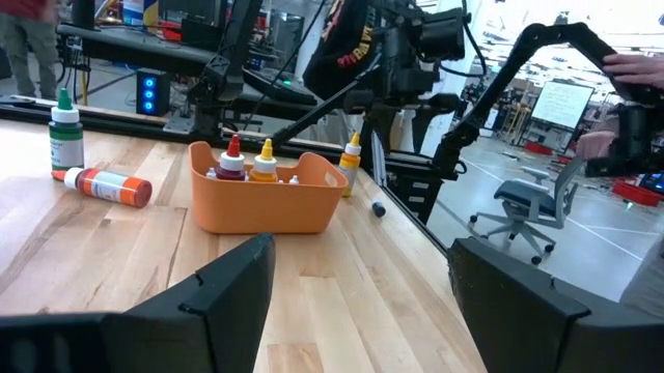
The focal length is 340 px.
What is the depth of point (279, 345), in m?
0.30
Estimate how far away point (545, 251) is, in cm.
219.0
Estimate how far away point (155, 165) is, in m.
0.56
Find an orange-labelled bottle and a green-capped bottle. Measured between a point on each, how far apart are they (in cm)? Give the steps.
Orange-labelled bottle: at (107, 185), depth ≈ 42.7 cm
Green-capped bottle: at (65, 127), depth ≈ 44.3 cm
Offset in the image plane ≈ 10.3 cm
Depth offset = 44.3 − 42.7 = 1.6 cm
Total distance = √(offset in the image plane² + depth offset²) = √(10.3² + 1.6²) = 10.4 cm
